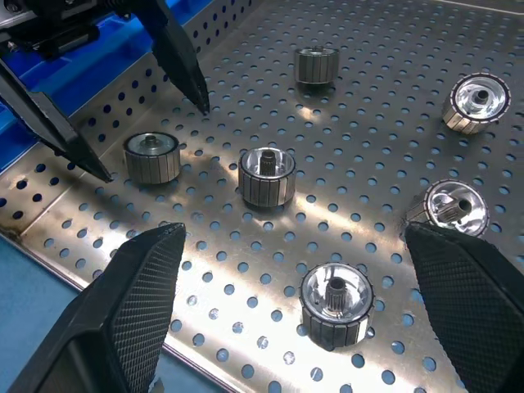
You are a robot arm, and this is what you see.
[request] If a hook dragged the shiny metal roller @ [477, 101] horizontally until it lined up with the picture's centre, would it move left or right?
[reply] left
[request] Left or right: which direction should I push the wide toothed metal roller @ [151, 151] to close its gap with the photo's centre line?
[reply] right
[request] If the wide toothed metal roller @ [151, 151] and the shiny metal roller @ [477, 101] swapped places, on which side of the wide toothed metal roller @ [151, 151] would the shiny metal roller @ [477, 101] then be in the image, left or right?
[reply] left
